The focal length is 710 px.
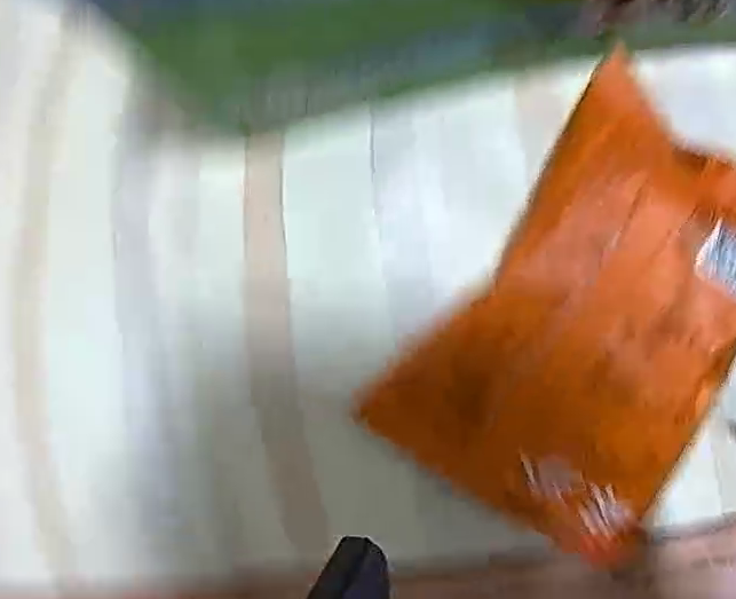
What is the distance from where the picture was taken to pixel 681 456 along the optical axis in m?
0.170

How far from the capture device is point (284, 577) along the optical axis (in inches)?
8.11

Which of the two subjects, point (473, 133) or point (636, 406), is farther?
point (473, 133)

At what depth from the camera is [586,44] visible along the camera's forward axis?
0.179m

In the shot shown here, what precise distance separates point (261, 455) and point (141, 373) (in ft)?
0.164

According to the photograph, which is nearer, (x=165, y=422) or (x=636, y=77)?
(x=636, y=77)

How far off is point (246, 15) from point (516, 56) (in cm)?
7.9

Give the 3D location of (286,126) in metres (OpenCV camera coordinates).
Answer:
(-0.028, -0.055, 0.221)

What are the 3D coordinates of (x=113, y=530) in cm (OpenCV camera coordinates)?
(-9.1, 7.5, 22.2)

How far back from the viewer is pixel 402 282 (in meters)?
0.206

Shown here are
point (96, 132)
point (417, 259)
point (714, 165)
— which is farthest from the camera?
point (96, 132)

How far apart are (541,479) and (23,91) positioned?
25.2cm

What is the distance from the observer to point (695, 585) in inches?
6.73

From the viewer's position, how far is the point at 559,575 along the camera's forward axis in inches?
7.19

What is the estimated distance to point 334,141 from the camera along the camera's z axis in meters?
0.220

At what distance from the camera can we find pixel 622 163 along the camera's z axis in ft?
0.589

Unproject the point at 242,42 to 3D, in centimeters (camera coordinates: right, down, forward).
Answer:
(-3.3, -6.0, 15.9)

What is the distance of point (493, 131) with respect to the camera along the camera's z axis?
20.5 cm

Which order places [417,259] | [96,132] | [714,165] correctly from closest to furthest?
[714,165] < [417,259] < [96,132]

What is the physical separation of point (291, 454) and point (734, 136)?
163 millimetres

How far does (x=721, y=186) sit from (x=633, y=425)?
7.0cm

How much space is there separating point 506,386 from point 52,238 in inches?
6.71
